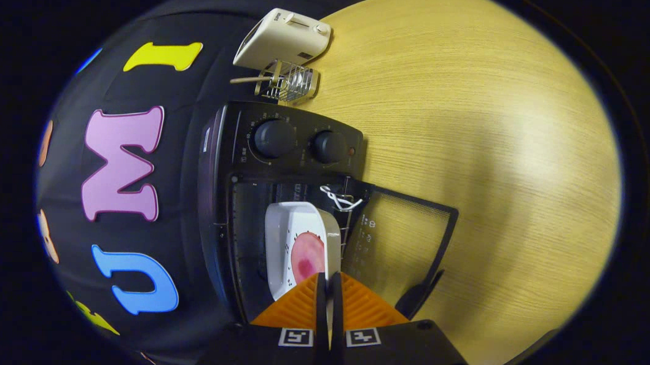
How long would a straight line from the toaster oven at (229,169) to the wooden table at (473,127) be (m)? 0.25 meters.
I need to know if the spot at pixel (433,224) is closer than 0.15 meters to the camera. No.
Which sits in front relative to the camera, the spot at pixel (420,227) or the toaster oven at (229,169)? The toaster oven at (229,169).
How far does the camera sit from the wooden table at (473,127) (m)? 0.17 meters.
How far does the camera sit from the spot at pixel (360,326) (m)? 0.07 meters.
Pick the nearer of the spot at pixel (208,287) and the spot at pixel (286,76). The spot at pixel (286,76).
